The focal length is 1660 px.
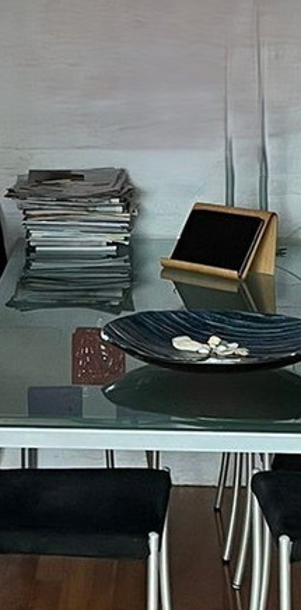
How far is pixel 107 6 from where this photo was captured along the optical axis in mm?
4766

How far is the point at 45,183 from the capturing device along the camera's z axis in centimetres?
449

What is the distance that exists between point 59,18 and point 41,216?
0.71 metres

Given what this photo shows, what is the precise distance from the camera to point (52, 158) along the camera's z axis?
4859 millimetres

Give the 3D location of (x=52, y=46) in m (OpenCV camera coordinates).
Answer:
(-0.28, -0.73, 4.79)

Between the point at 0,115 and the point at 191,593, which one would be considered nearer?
the point at 191,593

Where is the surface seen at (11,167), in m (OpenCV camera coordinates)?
(-0.40, -0.40, 4.87)

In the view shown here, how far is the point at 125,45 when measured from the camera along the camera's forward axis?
4788 mm

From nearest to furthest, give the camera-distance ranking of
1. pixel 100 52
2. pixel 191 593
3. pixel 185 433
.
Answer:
pixel 185 433 → pixel 191 593 → pixel 100 52

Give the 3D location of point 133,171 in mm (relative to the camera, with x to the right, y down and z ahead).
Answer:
(-48, -386, 4854)

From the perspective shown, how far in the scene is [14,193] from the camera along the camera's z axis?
448cm

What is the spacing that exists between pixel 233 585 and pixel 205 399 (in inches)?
49.2

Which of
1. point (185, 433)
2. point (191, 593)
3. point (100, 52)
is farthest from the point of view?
point (100, 52)

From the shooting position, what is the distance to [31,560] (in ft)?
13.9

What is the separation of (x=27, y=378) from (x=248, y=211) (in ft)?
4.34

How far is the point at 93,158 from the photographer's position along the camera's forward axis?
4850 mm

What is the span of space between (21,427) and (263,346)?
2.05 ft

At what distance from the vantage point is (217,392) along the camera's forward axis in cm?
295

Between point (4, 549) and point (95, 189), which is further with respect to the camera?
point (95, 189)

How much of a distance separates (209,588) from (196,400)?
4.10 feet

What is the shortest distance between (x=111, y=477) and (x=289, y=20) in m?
1.94

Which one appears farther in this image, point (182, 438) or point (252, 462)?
point (252, 462)

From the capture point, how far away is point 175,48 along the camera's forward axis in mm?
4782
